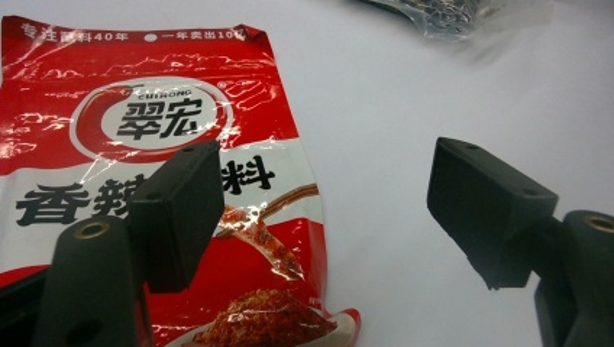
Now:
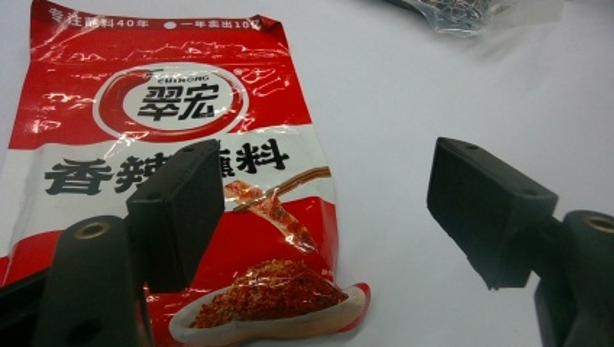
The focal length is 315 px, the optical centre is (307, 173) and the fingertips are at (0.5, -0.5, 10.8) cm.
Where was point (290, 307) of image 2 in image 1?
[275, 341]
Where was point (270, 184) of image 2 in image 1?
[255, 205]
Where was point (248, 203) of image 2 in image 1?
[232, 227]
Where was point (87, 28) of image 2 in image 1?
[63, 43]
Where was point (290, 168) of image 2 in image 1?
[276, 187]
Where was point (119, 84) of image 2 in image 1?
[97, 102]
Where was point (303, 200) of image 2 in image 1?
[289, 222]
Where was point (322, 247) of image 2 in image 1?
[309, 274]
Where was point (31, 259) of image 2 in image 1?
out of view
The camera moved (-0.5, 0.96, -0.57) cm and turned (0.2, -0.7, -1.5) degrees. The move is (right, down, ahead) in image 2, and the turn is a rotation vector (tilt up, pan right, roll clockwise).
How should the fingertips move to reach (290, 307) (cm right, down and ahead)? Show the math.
Match in image 1: (275, 341)
Lens distortion: small
Without the rotation = (275, 341) rotated by (-0.2, 0.7, 1.5) degrees = (274, 341)
Parallax in y = 341 - 307 = 34 px
Pixels from centre = 341 - 173 = 168 px
Depth = (focal length * move down - pixels from centre * move ahead) / parallax = (315 * 0.96 - 168 * (-0.57)) / 34 = (302.4 - (-95.76)) / 34 = 398.16 / 34 = 11.7 cm
Right of the camera = (x - centre x) * depth / focal length = (290 - 307) * 11.7 / 315 = -0.6 cm
Down from the camera = (y - centre y) * depth / focal length = (307 - 173) * 11.7 / 315 = 5.0 cm
From the fingertips = (right, down, depth) - fingertips = (-0.6, 5.0, 11.7) - (0.5, -0.5, 10.8) = (-1.1, 5.5, 0.9) cm
Would closing now pinch that exact spot? no
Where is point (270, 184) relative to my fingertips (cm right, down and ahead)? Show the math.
Match in image 1: (255, 205)
Lens distortion: small
Without the rotation = (255, 205) rotated by (-0.2, 0.7, 1.5) degrees = (258, 205)
Parallax in y = 205 - 184 = 21 px
Pixels from centre = 205 - 173 = 32 px
Depth = (focal length * move down - pixels from centre * move ahead) / parallax = (315 * 0.96 - 32 * (-0.57)) / 21 = (302.4 - (-18.24)) / 21 = 320.64 / 21 = 15.3 cm
Right of the camera = (x - centre x) * depth / focal length = (270 - 307) * 15.3 / 315 = -1.8 cm
Down from the camera = (y - centre y) * depth / focal length = (184 - 173) * 15.3 / 315 = 0.5 cm
From the fingertips = (right, down, depth) - fingertips = (-1.8, 0.5, 15.3) - (0.5, -0.5, 10.8) = (-2.3, 1.0, 4.5) cm
Would closing now pinch that exact spot? no
